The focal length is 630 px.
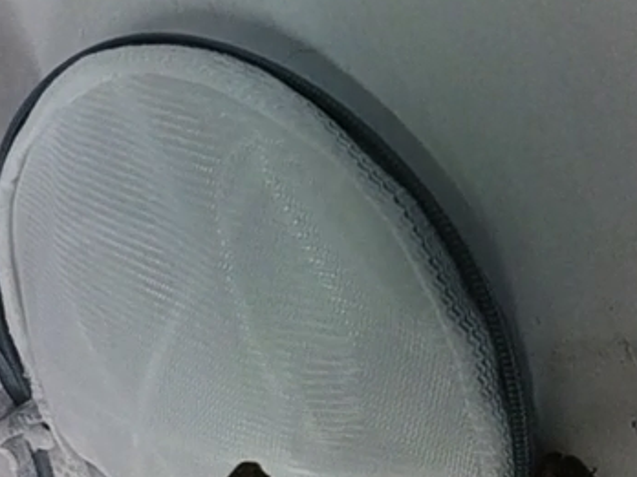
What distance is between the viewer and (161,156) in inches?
4.50

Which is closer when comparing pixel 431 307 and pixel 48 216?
pixel 431 307

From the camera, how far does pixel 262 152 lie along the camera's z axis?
0.323 ft

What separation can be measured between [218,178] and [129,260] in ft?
0.121

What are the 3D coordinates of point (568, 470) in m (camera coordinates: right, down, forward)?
(0.035, 0.035, 0.083)

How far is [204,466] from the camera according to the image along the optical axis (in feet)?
0.445

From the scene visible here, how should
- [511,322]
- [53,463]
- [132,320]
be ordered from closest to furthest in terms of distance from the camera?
1. [511,322]
2. [132,320]
3. [53,463]

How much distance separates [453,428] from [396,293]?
22mm

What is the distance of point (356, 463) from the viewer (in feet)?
0.343

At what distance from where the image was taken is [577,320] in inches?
3.30

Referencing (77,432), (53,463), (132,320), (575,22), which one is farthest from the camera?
(53,463)

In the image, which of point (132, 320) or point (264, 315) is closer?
point (264, 315)

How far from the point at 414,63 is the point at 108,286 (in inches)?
3.43

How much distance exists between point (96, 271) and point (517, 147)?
0.100 meters

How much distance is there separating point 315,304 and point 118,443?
93 mm

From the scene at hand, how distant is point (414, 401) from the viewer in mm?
93

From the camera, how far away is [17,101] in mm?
222

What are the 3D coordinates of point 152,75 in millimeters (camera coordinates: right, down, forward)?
(-31, -29, 110)

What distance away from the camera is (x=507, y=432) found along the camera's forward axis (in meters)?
0.087

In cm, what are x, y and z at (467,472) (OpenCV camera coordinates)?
(2.2, 3.6, 9.0)

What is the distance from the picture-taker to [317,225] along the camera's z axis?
0.096 meters

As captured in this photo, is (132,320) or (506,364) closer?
(506,364)
